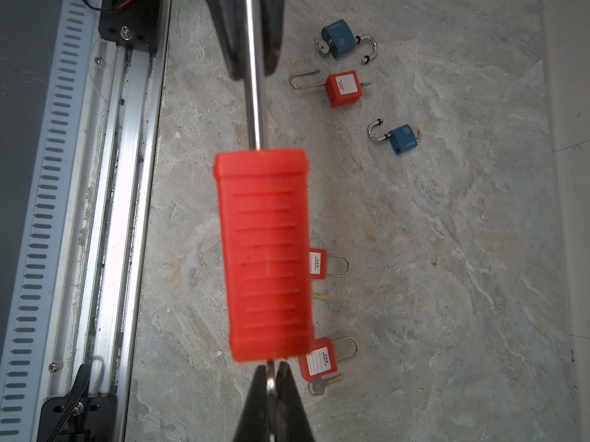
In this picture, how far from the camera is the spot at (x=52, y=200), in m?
0.267m

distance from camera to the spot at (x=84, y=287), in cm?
26.5cm

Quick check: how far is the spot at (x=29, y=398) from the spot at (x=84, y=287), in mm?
122mm

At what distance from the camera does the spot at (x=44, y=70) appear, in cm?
28.8cm

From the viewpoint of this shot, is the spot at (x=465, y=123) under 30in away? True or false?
true

